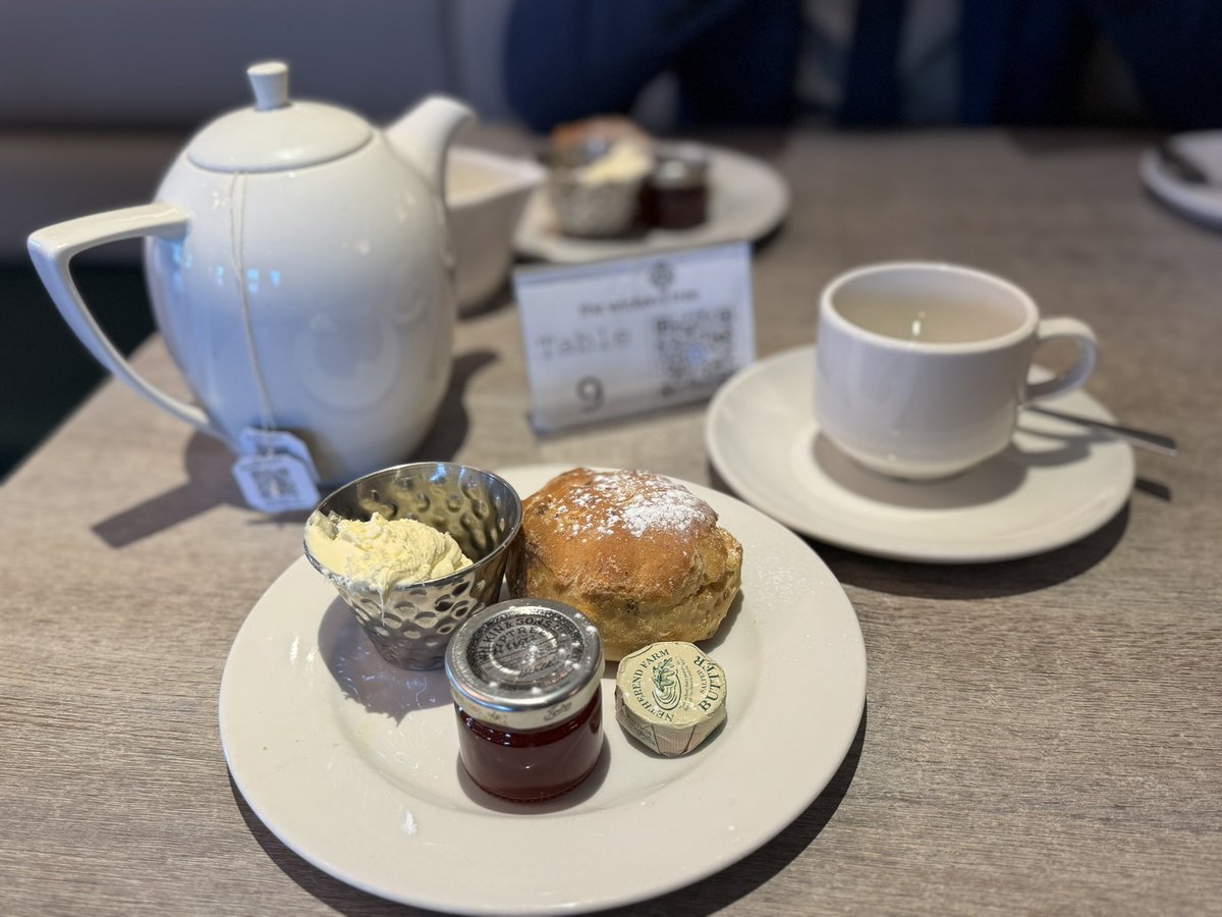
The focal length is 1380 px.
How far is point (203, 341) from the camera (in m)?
0.517
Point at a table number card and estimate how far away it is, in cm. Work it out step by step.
Location: (633, 332)
Edge pixels: (528, 362), (751, 299)
Span in the image = sqrt((751 - 528)**2 + (362 - 299)**2) = 232 px
True span ~ 10.1 cm
Distance = focal length * true span / span in the image = 1380 * 10.1 / 232 = 60.1 cm
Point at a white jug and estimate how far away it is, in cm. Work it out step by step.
Location: (293, 274)
Edge pixels: (62, 222), (447, 362)
Span in the image = sqrt((447 - 62)**2 + (362 - 222)**2) = 410 px
True span ~ 15.3 cm
Distance = focal length * true span / span in the image = 1380 * 15.3 / 410 = 51.5 cm
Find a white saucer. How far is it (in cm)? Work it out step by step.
Location: (903, 511)
Edge pixels: (705, 441), (1119, 507)
Span in the image = sqrt((1119 - 705)**2 + (507 - 441)**2) = 419 px
True span ~ 16.7 cm
Distance = focal length * true span / span in the image = 1380 * 16.7 / 419 = 55.0 cm
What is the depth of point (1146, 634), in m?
0.488
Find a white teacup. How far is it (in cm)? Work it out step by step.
Location: (933, 365)
Edge pixels: (815, 384), (1094, 342)
Span in the image = sqrt((1094 - 815)**2 + (384 - 342)**2) = 282 px
True span ~ 10.7 cm
Distance = focal length * true span / span in the image = 1380 * 10.7 / 282 = 52.4 cm
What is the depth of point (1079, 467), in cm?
55.1
